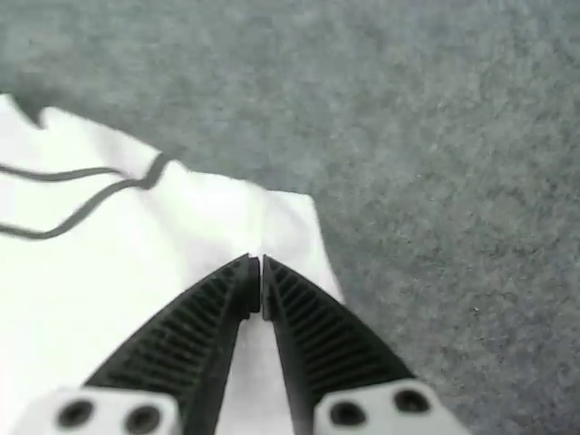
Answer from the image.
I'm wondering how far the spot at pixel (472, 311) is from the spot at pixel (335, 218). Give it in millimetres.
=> About 60 millimeters, straight-line.
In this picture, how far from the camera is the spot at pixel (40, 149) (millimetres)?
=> That's 135 millimeters.
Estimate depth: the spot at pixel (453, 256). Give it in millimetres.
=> It's about 145 millimeters away.
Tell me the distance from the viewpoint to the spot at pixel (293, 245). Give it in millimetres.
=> Roughly 139 millimeters.
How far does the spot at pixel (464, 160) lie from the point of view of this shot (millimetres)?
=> The depth is 140 millimeters.
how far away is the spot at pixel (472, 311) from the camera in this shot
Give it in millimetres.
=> Estimated at 149 millimeters.
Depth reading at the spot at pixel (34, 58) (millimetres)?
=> 133 millimeters from the camera.
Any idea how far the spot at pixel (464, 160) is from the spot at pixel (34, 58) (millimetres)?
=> Somewhere around 145 millimeters.
